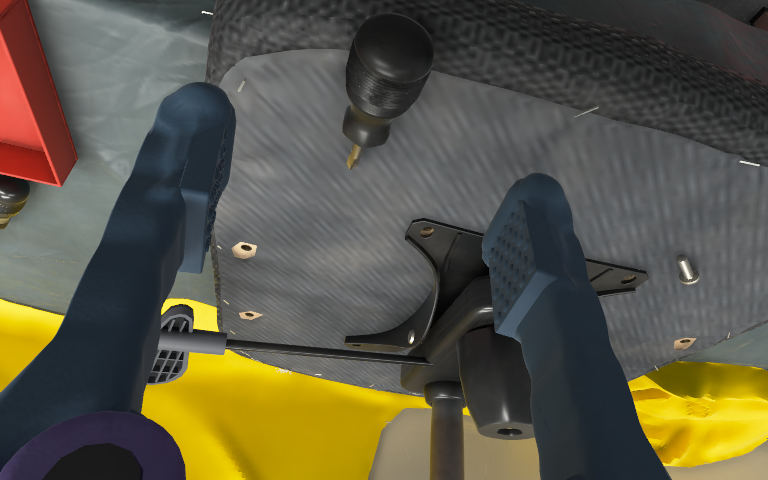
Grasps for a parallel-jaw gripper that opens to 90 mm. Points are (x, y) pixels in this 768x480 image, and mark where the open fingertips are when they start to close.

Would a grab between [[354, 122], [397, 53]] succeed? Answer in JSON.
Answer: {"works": false, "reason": "finger_hits_object"}

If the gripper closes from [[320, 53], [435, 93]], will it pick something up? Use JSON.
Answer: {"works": true}

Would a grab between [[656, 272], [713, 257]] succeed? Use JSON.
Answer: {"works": true}

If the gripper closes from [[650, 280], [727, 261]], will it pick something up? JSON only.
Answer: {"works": true}

